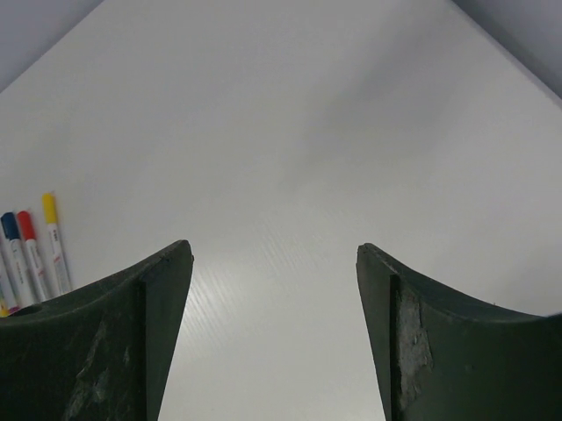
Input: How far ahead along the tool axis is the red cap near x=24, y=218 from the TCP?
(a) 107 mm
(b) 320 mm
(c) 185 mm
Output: (c) 185 mm
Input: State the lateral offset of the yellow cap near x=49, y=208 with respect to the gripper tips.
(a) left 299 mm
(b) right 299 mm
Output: (a) left 299 mm
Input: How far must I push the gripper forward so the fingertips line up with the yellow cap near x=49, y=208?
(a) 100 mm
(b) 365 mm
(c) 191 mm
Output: (c) 191 mm
